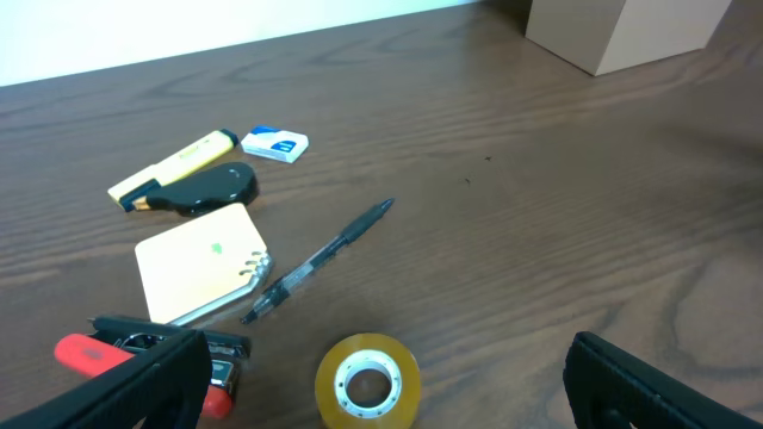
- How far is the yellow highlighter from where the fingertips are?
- Roughly 12.2 inches.
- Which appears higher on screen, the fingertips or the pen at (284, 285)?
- In the picture, the pen at (284, 285) appears higher than the fingertips.
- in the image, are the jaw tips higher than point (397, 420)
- Yes.
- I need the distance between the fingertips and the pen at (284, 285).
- It measures 7.0 inches.
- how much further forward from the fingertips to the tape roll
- 3.5 inches from the fingertips.
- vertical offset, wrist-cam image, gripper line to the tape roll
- Estimate: 3.5 inches down.
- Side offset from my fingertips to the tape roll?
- Looks like 0.3 inches to the left.
